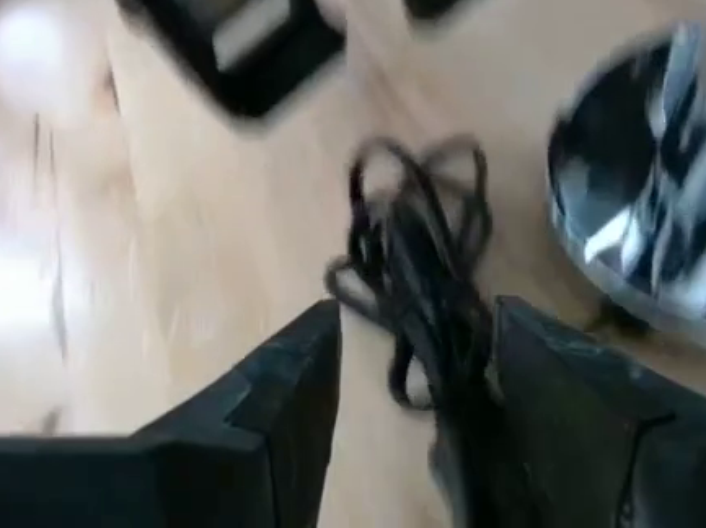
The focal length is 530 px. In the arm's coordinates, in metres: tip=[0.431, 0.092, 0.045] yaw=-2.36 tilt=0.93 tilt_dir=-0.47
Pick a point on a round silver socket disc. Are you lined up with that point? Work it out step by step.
Round silver socket disc: at (701, 251)
Spot straight below the gripper: (472, 374)
Error right in the image ≈ 0.060 m
Error up in the image ≈ 0.022 m
Image right, in the arm's axes = (cos(yaw), sin(yaw)) = (cos(-2.36), sin(-2.36)) = (-0.710, -0.704)
Image up, in the arm's axes = (-sin(yaw), cos(yaw)) = (0.704, -0.710)
Move = error right · image right + error up · image up = 0.060 · (-0.710, -0.704) + 0.022 · (0.704, -0.710) = (-0.027, -0.058) m
Goal = tip + move = (0.431, 0.092) + (-0.027, -0.058) = (0.404, 0.034) m
Distance to move = √((-0.027)² + (-0.058)²) = 0.064 m
Lined up (within 0.02 m)? 0.064 ≥ 0.02, so no
